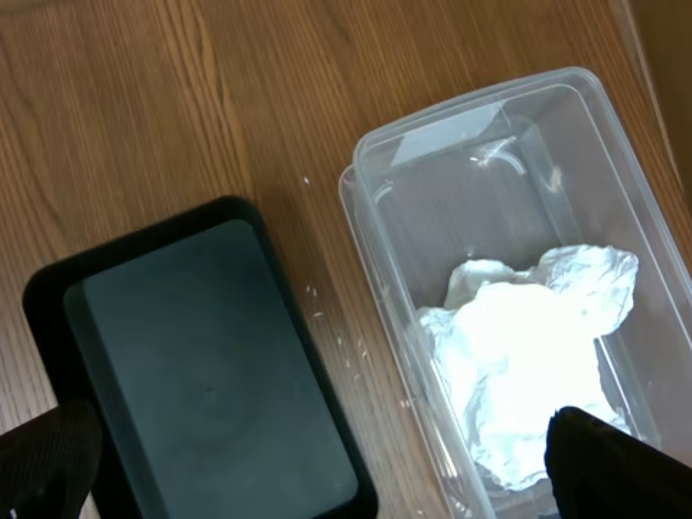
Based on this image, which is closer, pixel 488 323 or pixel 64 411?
pixel 64 411

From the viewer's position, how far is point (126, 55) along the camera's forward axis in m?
0.41

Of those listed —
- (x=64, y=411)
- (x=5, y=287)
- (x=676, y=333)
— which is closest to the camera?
(x=64, y=411)

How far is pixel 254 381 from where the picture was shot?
1.253 ft

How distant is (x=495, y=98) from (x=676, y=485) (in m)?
0.31

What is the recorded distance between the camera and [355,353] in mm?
396

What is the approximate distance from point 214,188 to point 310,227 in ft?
0.29

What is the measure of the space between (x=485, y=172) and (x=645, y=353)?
0.20 m

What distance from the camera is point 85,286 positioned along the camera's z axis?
0.38 m

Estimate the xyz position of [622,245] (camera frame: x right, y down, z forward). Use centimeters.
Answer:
(20.9, -1.0, 36.1)

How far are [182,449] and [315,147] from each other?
0.905ft

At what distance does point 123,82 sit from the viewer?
0.40m

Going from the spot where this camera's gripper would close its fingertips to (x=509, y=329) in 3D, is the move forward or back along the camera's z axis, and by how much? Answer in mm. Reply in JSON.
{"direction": "forward", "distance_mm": 255}

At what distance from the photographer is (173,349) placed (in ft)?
1.24

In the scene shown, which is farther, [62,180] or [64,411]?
[62,180]

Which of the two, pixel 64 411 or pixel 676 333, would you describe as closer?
pixel 64 411

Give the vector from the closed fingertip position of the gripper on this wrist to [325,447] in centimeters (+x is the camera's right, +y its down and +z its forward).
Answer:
(-1.3, 12.0, 28.7)

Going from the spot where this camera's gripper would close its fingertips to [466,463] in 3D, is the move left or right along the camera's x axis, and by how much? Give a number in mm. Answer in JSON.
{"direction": "right", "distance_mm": 89}

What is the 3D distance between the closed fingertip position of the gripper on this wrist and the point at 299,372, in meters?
0.30

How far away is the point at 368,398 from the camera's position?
0.39 metres

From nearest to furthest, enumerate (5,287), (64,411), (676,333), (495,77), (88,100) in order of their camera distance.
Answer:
(64,411), (676,333), (5,287), (88,100), (495,77)

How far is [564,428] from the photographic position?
9.2 centimetres

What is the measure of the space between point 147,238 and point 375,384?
0.23 m

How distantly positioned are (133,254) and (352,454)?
0.24 m

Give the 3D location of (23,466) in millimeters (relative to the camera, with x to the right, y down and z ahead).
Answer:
(-50, 32, 70)

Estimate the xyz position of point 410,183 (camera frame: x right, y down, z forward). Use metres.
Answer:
(0.056, -0.066, 0.415)

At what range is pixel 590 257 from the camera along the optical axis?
363 millimetres
